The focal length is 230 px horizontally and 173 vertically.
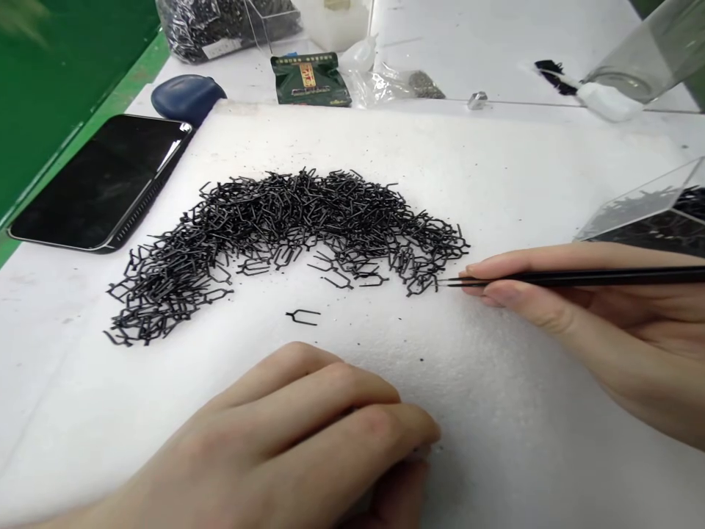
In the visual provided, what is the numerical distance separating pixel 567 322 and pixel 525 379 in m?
0.059

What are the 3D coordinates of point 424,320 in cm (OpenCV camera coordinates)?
(4.1, 4.3, 13.6)

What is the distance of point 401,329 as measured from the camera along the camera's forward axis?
0.437 feet

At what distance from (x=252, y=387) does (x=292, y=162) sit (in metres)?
0.192

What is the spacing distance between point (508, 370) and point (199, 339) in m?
0.169

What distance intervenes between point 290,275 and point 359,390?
3.45 inches

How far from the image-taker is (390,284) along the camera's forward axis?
143 millimetres

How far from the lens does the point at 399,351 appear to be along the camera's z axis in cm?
12.9

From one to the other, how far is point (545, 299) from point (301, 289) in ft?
0.387

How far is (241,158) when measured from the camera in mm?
182

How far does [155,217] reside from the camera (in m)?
0.156

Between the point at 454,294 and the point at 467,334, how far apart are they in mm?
30

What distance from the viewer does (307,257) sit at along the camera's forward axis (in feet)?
0.484

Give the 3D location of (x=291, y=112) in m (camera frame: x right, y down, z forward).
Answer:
(-0.055, -0.180, 0.209)

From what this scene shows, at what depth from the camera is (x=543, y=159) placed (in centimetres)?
19.3

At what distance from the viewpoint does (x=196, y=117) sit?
20.1 cm

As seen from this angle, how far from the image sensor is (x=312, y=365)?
95 millimetres

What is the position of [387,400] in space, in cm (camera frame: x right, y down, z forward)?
(1.5, 7.7, 10.0)
